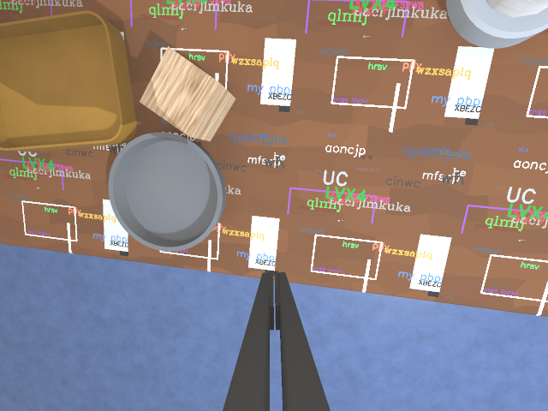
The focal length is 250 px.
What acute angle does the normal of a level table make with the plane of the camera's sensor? 78 deg
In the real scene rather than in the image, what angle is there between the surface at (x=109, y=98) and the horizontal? 0 deg
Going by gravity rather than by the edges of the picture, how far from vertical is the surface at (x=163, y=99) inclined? 90 deg
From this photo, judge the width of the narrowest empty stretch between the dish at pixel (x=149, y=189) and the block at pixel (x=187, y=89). 0.7 centimeters
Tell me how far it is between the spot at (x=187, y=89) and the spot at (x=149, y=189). 11.9 centimeters
